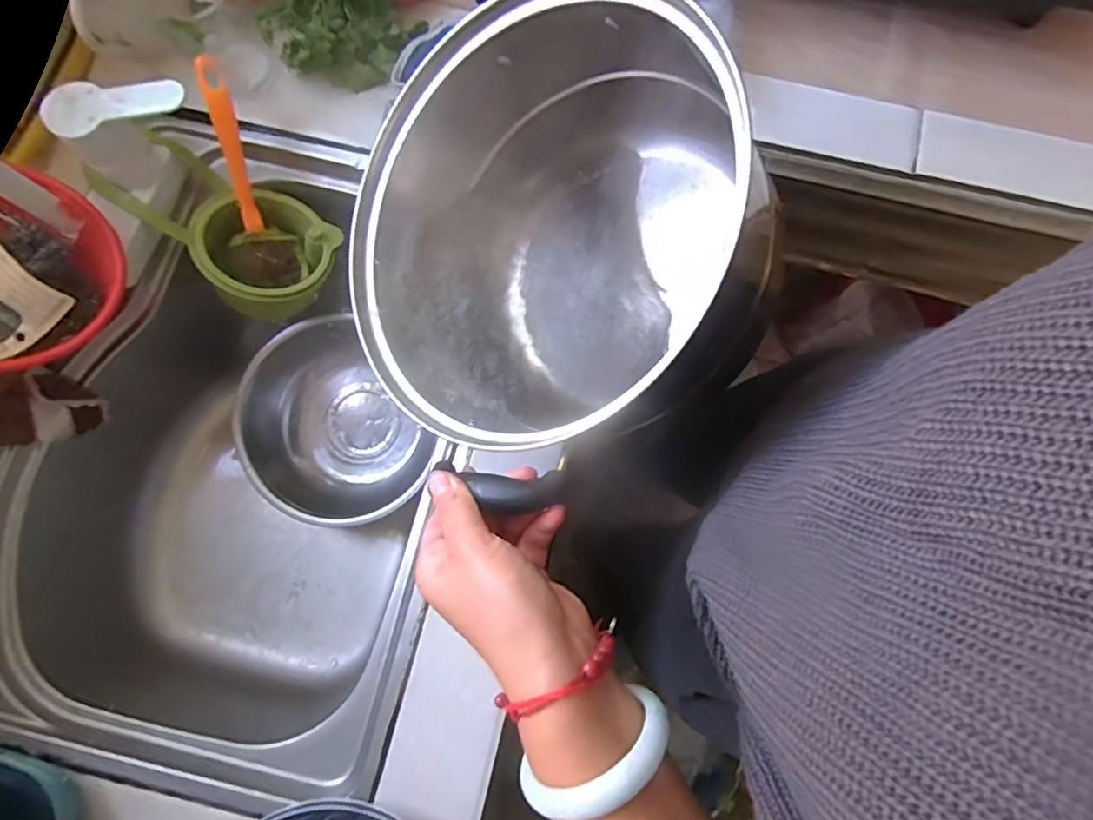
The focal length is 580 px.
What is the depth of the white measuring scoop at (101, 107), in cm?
47.1
